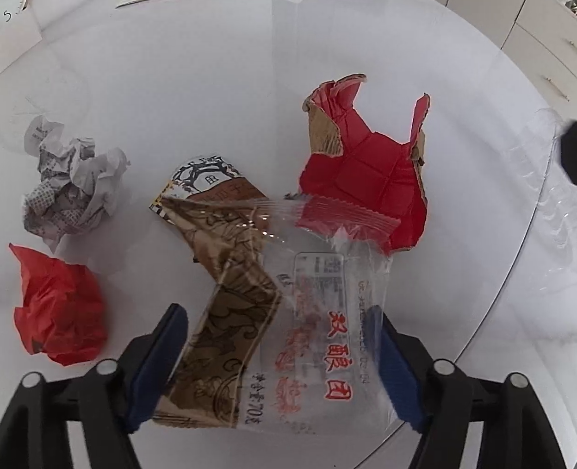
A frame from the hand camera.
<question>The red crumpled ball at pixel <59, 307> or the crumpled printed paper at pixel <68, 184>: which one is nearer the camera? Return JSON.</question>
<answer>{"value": "red crumpled ball"}</answer>
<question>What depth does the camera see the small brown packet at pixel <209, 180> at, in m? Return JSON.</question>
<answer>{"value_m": 0.142}</answer>
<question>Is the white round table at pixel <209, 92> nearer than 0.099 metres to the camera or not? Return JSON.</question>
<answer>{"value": false}</answer>
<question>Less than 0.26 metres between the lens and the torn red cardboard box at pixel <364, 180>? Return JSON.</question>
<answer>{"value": true}</answer>
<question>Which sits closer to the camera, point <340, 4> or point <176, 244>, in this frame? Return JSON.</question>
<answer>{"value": "point <176, 244>"}</answer>
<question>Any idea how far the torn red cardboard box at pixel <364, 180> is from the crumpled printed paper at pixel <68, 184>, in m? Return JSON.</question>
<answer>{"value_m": 0.160}</answer>
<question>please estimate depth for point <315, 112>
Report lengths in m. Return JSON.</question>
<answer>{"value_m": 0.117}</answer>
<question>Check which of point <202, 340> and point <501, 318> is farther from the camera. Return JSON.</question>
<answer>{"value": "point <501, 318>"}</answer>
